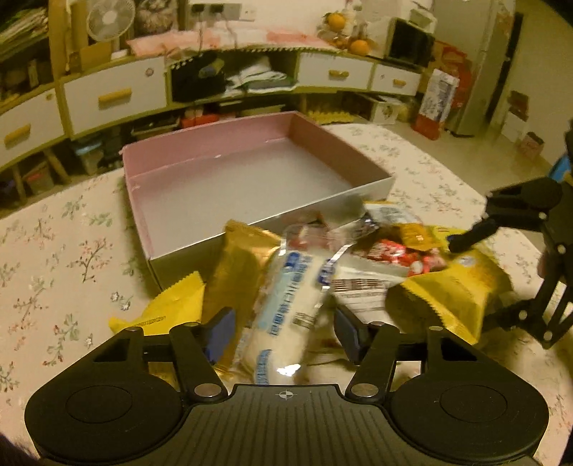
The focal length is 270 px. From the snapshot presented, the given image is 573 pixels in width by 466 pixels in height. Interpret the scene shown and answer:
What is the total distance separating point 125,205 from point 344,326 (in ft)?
0.870

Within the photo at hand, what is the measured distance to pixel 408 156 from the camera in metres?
0.425

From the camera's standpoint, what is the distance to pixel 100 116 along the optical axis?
654mm

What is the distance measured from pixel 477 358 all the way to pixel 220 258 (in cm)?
15.1

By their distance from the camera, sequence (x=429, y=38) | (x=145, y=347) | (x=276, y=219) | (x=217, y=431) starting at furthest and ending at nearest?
(x=429, y=38) → (x=276, y=219) → (x=145, y=347) → (x=217, y=431)

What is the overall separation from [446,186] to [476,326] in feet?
0.980

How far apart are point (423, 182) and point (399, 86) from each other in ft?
4.385

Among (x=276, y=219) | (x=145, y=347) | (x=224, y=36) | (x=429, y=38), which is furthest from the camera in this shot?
(x=429, y=38)

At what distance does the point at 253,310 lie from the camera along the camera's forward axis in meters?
0.161

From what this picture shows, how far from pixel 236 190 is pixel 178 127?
2.696 ft

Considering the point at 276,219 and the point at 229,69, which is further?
the point at 229,69

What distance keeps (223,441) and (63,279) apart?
0.244 meters

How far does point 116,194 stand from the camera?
0.269 m

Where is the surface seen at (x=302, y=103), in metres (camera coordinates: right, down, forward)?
(0.070, -0.682, 1.140)

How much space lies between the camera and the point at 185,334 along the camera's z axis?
8.9 centimetres

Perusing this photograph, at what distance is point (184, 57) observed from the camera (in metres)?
0.685

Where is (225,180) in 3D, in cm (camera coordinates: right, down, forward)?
(-7.2, -7.8, 30.0)

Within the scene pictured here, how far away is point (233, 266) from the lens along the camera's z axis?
0.548ft

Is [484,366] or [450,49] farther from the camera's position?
[450,49]

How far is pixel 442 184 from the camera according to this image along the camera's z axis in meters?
0.375

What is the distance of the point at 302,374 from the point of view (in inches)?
6.54

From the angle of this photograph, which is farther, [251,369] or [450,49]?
[450,49]

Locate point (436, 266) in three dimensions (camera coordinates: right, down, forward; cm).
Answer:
(13.0, 1.7, 20.8)
